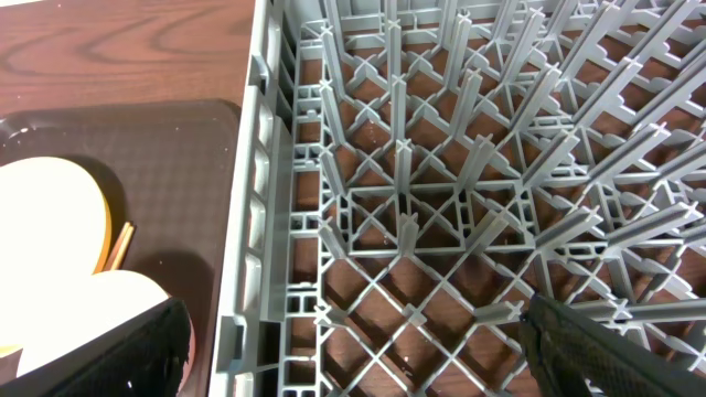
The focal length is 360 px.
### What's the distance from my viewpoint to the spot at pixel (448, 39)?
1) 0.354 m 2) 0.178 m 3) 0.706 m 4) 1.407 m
1)

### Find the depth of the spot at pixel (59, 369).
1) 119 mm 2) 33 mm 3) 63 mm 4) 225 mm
3)

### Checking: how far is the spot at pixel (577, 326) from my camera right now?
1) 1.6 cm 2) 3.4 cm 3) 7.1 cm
3)

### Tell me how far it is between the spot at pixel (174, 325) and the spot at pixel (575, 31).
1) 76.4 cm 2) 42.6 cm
2)

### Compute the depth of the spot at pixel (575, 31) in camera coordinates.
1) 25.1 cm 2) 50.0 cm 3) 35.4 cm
3)

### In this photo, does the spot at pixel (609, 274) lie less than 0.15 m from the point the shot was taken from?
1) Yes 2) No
2)

